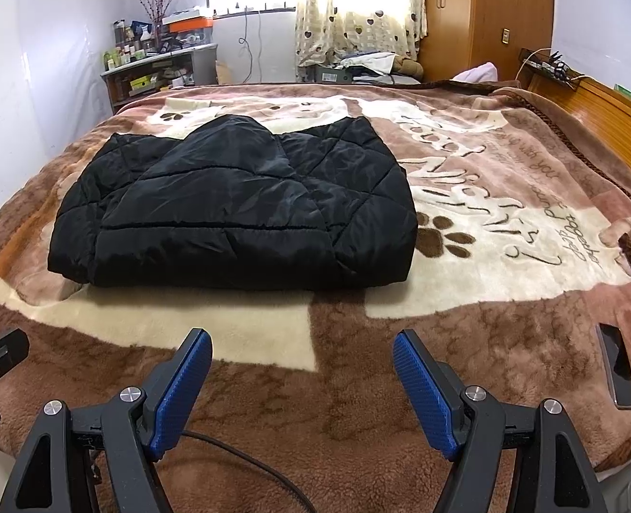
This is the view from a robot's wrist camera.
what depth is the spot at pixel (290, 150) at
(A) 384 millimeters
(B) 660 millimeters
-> (A)
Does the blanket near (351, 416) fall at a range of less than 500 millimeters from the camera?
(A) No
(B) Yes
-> (B)
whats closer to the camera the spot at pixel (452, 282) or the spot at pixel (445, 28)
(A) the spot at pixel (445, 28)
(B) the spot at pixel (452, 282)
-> (B)
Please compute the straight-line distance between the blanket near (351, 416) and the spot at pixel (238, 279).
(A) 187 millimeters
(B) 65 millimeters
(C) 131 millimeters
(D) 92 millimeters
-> (A)
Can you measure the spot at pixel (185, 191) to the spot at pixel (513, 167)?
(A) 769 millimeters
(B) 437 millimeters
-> (A)
